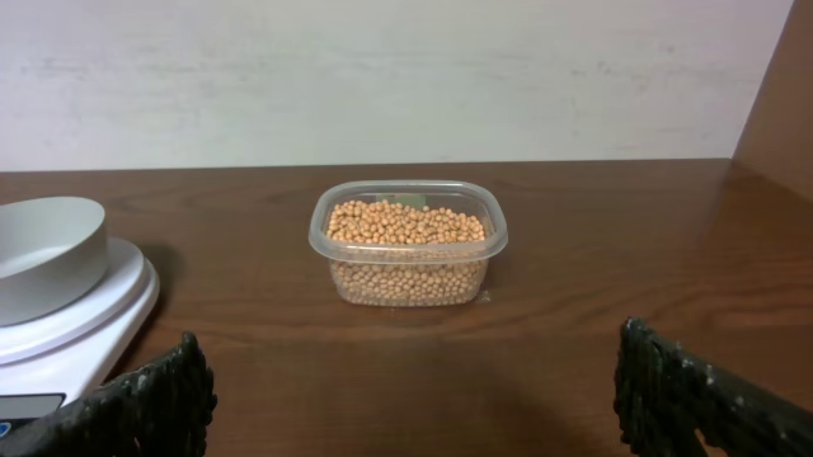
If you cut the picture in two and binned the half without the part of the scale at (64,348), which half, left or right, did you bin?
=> right
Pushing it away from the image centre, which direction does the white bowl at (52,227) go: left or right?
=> left
